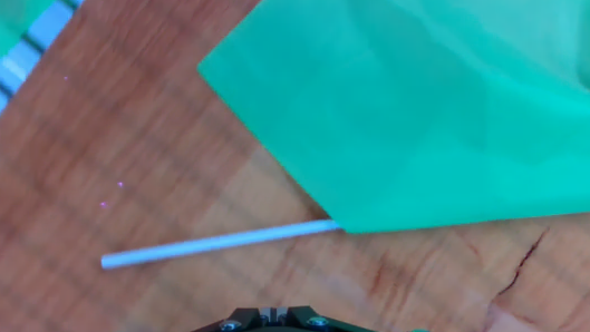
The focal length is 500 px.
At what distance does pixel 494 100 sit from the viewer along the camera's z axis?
0.38 metres

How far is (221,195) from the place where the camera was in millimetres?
383

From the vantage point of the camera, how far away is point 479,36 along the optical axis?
0.38 m

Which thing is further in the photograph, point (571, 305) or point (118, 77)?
point (571, 305)

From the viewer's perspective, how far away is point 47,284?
1.246ft

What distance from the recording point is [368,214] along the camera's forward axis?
0.38 meters

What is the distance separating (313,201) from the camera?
38.7 centimetres

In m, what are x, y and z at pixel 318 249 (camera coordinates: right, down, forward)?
(0.018, 0.065, 0.389)

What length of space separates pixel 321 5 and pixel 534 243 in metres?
0.24

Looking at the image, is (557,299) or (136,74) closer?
(136,74)

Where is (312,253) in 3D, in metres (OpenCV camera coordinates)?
(0.014, 0.068, 0.389)

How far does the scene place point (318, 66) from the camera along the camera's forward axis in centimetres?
38.0

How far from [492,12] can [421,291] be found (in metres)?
0.22

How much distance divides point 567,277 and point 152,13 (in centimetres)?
37.6

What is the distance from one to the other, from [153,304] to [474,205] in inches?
10.07

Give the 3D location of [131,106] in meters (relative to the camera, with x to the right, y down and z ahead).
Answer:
(-0.123, -0.045, 0.376)

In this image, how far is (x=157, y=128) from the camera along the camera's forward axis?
37.8cm

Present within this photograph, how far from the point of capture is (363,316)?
393mm

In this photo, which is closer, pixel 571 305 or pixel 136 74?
pixel 136 74

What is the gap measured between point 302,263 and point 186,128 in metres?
0.14

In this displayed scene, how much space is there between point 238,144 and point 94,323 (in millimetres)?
179
